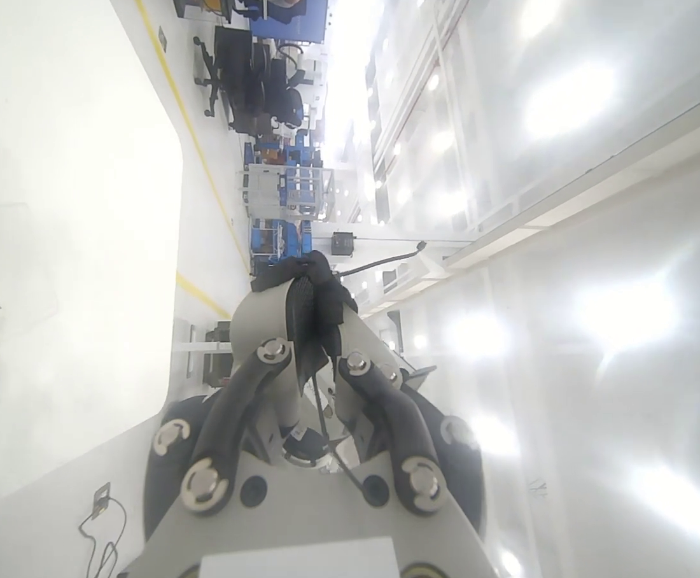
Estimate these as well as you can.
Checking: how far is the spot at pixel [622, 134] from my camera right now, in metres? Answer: Roughly 3.663 metres.
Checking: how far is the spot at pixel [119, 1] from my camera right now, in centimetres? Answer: I'd say 141.6 centimetres.
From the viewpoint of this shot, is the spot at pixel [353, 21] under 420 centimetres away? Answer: No
